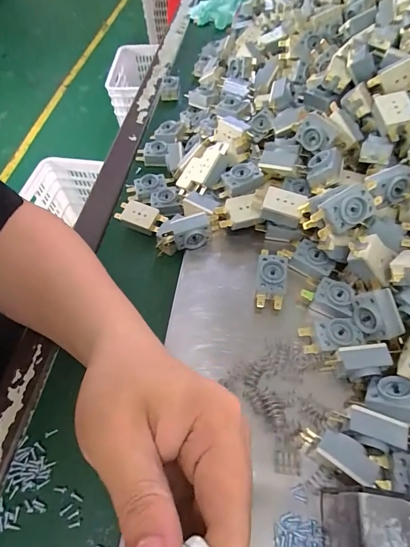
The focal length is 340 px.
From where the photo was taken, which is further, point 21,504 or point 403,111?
point 403,111

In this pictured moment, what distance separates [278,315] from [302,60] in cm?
31.8

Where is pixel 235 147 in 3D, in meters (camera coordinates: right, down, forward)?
(0.031, -0.130, 0.355)

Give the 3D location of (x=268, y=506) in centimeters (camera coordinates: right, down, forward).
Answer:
(4.2, 15.3, 22.6)

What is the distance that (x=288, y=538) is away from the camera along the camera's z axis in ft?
0.71

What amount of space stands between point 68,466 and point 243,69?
0.49m

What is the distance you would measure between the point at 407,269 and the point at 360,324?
0.06m

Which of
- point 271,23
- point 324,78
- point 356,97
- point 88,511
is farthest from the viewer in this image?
point 271,23

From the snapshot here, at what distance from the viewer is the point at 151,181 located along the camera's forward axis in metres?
0.41

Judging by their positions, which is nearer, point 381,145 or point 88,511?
point 88,511

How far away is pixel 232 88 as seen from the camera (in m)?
0.44

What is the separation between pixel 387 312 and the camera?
10.30 inches

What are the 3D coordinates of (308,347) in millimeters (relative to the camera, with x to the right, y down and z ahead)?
(83, 59, 275)

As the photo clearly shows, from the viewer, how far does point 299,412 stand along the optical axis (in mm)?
254

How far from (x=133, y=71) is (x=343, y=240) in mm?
1786

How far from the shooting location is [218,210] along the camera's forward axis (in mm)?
334

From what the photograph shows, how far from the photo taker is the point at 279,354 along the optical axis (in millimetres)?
276

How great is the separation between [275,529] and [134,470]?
14.1 centimetres

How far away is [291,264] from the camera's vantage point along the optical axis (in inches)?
12.63

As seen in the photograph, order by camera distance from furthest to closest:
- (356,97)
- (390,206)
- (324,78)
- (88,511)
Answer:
(324,78) > (356,97) > (390,206) > (88,511)

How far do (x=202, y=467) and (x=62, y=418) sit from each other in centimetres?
19.6

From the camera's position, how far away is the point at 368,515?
159 millimetres
